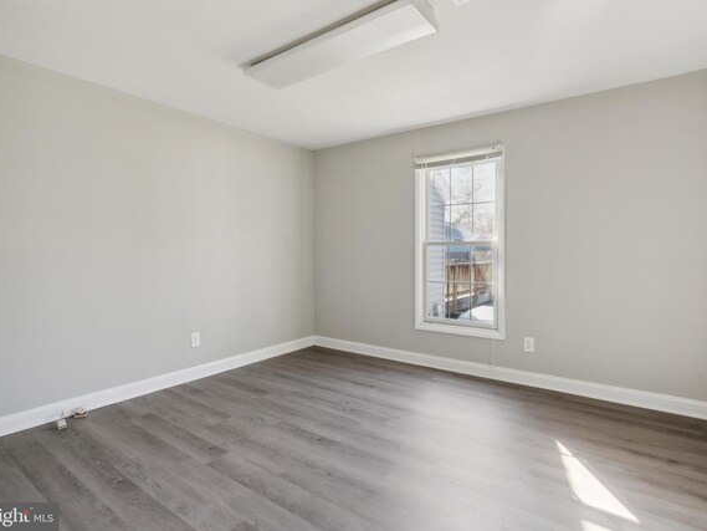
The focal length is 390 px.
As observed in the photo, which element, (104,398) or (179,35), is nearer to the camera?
(179,35)

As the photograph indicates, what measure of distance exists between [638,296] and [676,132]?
48.8 inches

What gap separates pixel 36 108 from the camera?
284 centimetres

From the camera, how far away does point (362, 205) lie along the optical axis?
4.60 meters

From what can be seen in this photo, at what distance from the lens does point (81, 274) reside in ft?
10.1

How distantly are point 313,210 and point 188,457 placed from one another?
3329mm

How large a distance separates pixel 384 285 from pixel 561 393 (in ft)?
6.72

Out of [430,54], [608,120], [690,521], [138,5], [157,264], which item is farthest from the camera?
[157,264]

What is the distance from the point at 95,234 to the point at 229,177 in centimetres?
139

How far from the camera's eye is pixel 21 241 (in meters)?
2.78

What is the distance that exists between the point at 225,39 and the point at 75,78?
1.43m

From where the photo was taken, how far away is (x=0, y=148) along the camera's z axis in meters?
2.69

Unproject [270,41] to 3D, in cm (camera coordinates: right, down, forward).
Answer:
(-52, -140, 244)

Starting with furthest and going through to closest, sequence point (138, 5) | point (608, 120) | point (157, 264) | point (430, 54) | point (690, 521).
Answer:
point (157, 264) > point (608, 120) > point (430, 54) > point (138, 5) > point (690, 521)

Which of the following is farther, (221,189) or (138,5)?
(221,189)

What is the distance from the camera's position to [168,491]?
6.62 feet

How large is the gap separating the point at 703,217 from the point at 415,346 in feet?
8.78

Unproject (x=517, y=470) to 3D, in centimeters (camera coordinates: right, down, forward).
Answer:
(92, 114, 211)

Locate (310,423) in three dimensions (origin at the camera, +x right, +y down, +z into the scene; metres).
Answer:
(-0.31, 1.13, 2.78)

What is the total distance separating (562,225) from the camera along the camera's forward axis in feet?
10.6

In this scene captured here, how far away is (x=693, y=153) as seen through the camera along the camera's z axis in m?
2.67

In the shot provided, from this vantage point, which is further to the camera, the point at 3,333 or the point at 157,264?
the point at 157,264

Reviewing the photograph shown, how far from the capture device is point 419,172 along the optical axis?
4.14m
